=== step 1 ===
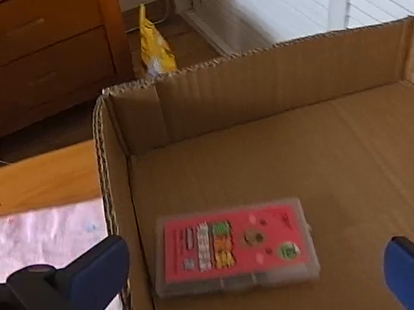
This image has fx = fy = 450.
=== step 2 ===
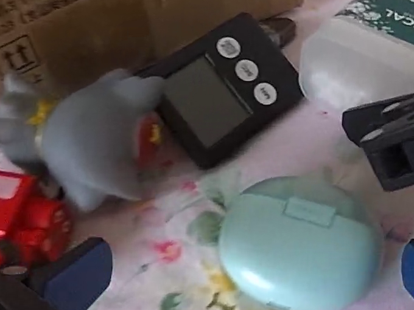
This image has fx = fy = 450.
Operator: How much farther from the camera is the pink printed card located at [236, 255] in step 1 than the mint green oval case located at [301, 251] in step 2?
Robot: 9.3 cm.
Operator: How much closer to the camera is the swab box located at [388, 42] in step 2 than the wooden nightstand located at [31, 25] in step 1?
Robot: 70.9 cm.
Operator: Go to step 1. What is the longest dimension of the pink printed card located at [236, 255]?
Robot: 8.8 cm.
